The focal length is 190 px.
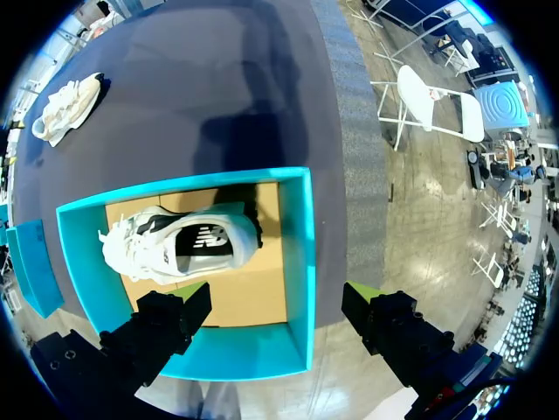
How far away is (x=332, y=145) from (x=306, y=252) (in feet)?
0.727

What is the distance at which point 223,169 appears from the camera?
289 millimetres

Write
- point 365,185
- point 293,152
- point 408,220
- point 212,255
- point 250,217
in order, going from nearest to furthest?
point 212,255
point 250,217
point 293,152
point 365,185
point 408,220

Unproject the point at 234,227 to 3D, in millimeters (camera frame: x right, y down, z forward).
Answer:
(-46, 14, 193)

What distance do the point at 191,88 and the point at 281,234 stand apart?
0.318 meters

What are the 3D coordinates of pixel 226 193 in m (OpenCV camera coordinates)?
(-0.083, -0.033, 0.290)

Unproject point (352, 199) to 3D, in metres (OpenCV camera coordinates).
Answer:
(0.144, -0.030, 0.338)

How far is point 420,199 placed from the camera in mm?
1294

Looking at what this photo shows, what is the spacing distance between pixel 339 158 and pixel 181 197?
0.948 feet

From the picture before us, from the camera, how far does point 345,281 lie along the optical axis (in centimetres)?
36.0

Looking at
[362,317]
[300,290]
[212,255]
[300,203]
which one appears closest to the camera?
[362,317]

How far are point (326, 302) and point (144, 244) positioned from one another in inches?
13.98

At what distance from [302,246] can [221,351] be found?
25.5 centimetres

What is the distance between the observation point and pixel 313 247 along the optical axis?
0.183 metres

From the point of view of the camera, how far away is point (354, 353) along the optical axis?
1458 millimetres

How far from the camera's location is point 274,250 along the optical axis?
31.6cm

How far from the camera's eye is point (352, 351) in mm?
1445

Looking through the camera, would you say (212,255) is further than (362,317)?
Yes

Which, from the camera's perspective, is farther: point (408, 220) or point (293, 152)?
point (408, 220)

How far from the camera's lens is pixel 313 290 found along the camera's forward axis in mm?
191

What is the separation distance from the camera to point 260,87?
28.0 cm

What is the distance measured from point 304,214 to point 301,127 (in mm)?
197

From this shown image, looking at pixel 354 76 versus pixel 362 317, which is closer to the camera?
pixel 362 317
